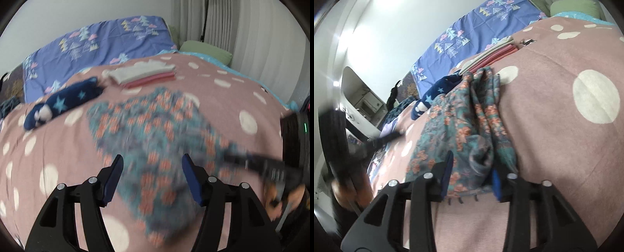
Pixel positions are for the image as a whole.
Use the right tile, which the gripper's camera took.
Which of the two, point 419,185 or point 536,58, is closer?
point 419,185

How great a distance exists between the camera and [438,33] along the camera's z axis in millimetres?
1013

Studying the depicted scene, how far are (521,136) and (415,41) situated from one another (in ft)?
5.060

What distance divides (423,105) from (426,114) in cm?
16.2

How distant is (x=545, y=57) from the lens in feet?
0.527

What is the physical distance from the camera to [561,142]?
8.8cm

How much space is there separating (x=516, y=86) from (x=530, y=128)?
8.8 cm

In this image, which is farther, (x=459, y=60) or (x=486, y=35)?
(x=459, y=60)

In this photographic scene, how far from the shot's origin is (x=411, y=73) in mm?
1226

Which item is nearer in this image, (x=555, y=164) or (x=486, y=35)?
(x=555, y=164)

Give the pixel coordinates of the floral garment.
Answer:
(469, 124)

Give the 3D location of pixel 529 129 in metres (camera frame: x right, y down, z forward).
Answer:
(0.070, 0.008, 0.123)

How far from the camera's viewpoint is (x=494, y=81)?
8.27 inches

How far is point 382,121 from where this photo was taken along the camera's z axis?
9.188 ft

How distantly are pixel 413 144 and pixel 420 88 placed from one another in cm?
99.5

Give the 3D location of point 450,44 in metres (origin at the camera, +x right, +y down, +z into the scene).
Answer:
(-0.177, -0.751, 0.965)

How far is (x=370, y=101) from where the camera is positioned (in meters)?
3.179

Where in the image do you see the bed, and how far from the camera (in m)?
[566, 135], 0.087 m

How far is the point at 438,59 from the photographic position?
1061mm
